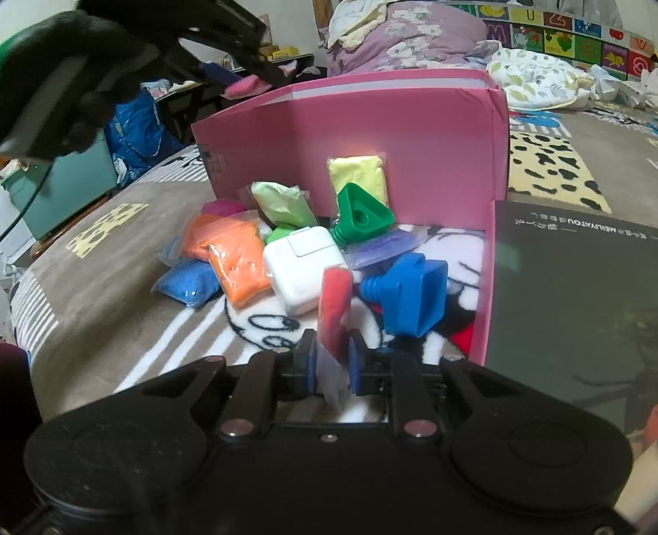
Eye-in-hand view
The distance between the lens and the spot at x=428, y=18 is 924 mm.
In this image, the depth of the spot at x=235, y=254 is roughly 204 mm.
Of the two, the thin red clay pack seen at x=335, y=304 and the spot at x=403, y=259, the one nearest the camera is the thin red clay pack seen at x=335, y=304.
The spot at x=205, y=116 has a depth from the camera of 1829 mm.
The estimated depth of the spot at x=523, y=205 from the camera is 179 mm.
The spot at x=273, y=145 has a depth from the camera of 240 mm.
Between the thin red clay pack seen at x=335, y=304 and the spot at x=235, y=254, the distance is 99 mm.
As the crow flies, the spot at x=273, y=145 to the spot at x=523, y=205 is 198 mm.
